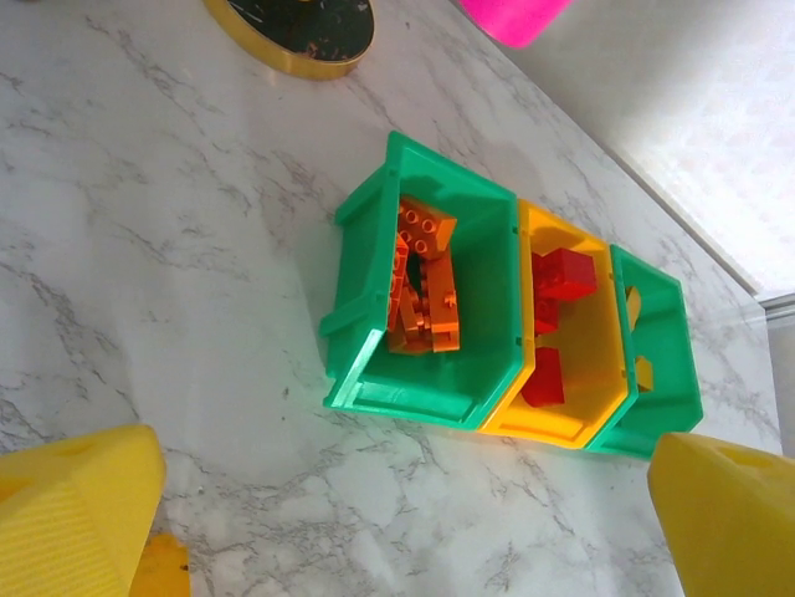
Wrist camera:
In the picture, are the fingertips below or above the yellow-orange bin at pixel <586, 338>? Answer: Below
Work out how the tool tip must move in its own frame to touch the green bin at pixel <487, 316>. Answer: 0.063 metres right / 0.118 metres down / 0.240 metres forward
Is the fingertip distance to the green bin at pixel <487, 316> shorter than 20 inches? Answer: Yep
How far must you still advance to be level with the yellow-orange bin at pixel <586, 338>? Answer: 0.286 metres
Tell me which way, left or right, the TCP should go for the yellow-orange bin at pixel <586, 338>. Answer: Right
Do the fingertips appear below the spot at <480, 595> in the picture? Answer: Nope
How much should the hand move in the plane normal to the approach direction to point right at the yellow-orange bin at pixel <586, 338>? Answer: 0.161 metres right / 0.169 metres down
